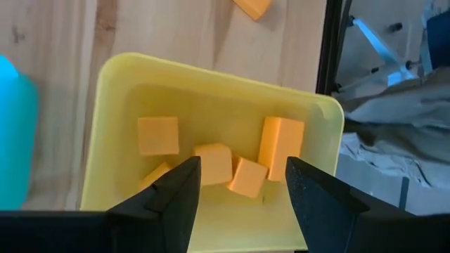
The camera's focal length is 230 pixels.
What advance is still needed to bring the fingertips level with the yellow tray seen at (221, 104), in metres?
Roughly 0.125 m
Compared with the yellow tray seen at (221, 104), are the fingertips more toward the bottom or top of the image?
Bottom
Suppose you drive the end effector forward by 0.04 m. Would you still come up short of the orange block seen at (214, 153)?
Yes
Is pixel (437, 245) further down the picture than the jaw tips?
Yes
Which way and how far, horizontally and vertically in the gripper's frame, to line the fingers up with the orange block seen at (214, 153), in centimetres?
Left: 2.1 cm / down: 3.3 cm
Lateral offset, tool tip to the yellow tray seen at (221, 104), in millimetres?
Left: 16 mm
